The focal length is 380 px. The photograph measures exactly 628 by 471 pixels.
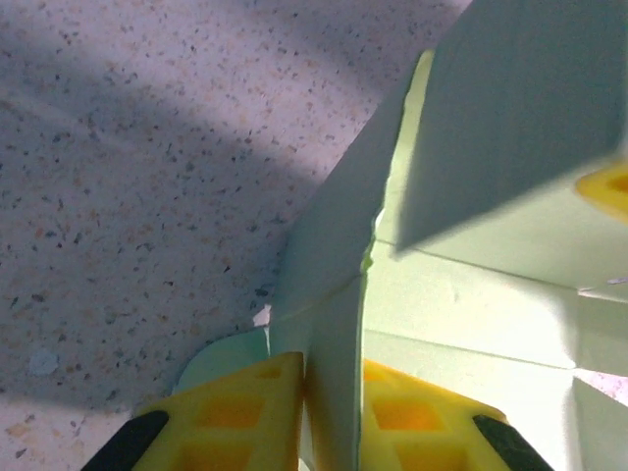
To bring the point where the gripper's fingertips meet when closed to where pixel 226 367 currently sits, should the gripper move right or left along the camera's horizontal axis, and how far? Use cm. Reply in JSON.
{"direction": "left", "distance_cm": 3.2}

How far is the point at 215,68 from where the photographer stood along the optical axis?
174mm

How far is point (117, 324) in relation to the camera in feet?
0.415

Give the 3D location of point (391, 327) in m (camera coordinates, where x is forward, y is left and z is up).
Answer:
(0.166, -0.033, -0.040)

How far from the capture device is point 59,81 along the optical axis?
0.144 meters

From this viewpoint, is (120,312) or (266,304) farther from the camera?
(266,304)

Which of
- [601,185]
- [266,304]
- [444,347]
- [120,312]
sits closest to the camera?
[601,185]

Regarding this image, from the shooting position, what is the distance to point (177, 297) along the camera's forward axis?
0.137m

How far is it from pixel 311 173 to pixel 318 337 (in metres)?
0.102

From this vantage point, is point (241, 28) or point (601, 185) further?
point (241, 28)

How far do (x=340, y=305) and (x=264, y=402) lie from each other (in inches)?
0.97

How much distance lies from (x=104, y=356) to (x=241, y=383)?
0.240 ft

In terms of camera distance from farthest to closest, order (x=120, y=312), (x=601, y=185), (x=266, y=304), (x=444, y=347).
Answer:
(x=444, y=347)
(x=266, y=304)
(x=120, y=312)
(x=601, y=185)

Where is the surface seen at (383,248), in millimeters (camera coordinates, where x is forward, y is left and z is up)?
(172, -31, -6)

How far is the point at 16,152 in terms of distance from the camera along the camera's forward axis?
0.428 ft

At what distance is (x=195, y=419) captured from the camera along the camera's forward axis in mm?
62

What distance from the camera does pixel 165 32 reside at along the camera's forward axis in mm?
169

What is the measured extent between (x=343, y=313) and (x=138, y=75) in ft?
0.458

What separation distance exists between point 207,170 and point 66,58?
69 mm

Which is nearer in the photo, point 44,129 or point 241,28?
point 44,129

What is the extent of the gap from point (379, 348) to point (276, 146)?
100mm

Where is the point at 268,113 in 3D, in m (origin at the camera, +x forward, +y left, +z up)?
(0.177, 0.021, 0.057)

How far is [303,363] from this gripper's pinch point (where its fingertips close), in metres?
0.008

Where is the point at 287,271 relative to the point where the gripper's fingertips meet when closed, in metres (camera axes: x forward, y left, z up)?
(0.047, 0.011, 0.021)

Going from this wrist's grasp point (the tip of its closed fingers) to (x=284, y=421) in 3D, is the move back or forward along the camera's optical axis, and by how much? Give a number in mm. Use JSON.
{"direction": "back", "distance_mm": 32}

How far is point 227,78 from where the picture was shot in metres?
0.175

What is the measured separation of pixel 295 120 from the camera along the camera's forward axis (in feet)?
0.599
